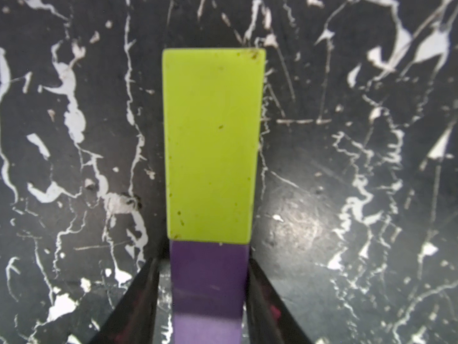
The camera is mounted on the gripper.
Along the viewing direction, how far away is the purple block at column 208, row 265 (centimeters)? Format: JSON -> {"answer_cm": 8.0}
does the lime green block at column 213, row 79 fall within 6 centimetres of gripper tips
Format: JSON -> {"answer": false}
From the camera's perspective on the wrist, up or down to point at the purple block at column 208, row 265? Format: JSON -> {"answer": "up"}
